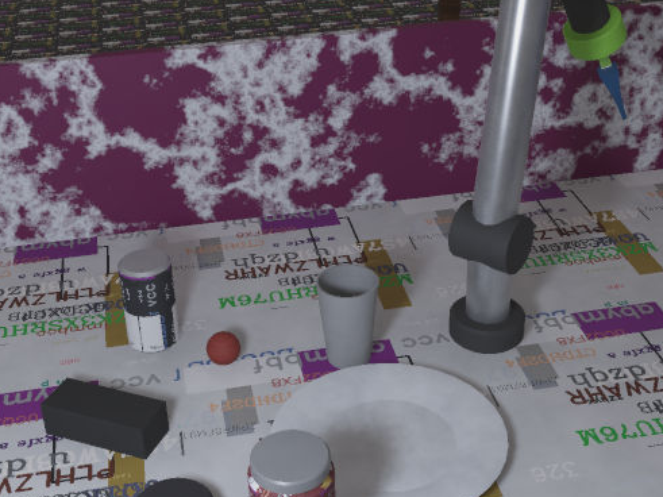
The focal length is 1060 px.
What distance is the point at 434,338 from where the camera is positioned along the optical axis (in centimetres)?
138.4

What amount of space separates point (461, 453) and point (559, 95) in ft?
2.32

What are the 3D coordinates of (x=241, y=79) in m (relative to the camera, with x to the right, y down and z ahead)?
(-0.133, -0.249, 1.553)

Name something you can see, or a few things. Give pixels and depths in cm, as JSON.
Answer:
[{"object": "ball", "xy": [223, 347], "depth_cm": 132.1}, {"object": "block", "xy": [105, 417], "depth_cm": 119.9}, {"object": "cup", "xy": [347, 312], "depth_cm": 127.7}]

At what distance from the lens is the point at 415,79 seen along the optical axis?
5.275 ft

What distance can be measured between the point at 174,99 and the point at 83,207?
222 mm

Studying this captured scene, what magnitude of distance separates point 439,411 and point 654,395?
10.25 inches

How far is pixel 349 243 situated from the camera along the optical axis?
1.60m

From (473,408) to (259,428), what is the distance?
0.25 m

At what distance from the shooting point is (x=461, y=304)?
138.7 centimetres

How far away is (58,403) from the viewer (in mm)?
1224

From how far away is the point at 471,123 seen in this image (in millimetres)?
1666

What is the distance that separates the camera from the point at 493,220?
127.8 centimetres

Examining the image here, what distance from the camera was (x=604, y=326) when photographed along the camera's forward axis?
1397mm

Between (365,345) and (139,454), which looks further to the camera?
(365,345)

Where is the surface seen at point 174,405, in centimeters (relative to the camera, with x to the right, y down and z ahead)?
(-18.8, 18.8, 128.2)
